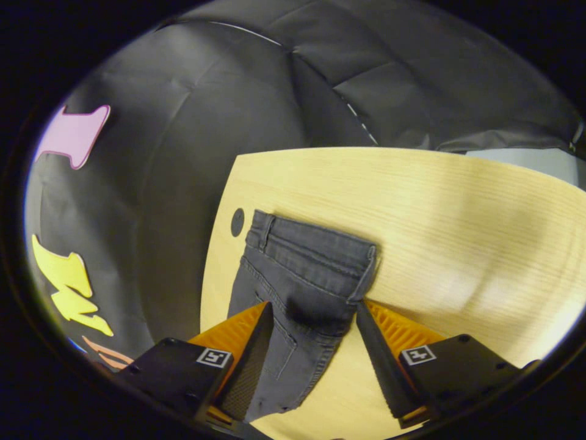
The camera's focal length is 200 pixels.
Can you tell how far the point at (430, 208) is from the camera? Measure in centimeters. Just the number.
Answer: 10.0
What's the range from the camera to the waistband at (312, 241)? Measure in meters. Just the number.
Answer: 0.163
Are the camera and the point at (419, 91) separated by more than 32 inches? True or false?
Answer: False
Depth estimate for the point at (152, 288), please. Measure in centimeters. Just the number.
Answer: 38.1
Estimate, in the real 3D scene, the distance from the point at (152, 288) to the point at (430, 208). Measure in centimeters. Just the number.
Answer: 57.5
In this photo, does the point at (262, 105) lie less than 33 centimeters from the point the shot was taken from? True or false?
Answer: False
